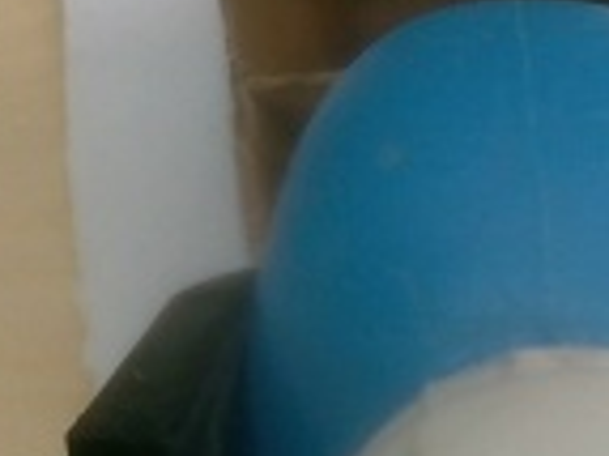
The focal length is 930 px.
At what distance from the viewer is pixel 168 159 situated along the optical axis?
39.1 centimetres

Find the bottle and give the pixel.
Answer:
[530,245]

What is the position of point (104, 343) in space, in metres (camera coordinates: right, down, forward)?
(-0.082, 0.049, 0.396)

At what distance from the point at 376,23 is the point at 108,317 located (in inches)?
6.38

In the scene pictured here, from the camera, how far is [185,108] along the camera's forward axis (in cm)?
39.0

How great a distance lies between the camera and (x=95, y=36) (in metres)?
0.406

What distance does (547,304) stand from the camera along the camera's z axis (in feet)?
0.231

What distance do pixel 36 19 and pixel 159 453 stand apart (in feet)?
1.259

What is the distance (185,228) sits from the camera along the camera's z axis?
0.385m

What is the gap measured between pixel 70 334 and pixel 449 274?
1.163 ft

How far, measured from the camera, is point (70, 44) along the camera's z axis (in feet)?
1.344

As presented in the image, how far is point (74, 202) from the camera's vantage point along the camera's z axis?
0.405m

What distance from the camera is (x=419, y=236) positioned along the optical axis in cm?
7.8

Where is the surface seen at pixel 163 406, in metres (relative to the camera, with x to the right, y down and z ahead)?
(-0.011, 0.015, 0.077)
